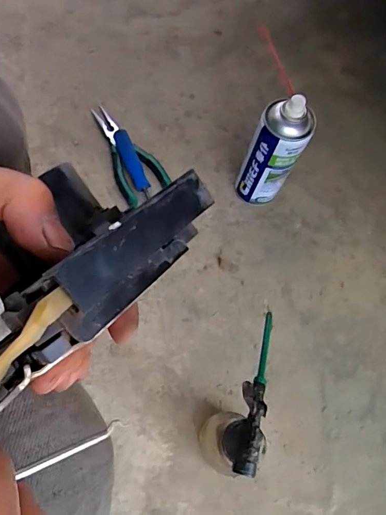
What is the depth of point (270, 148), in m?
0.515
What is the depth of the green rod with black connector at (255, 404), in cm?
39.7
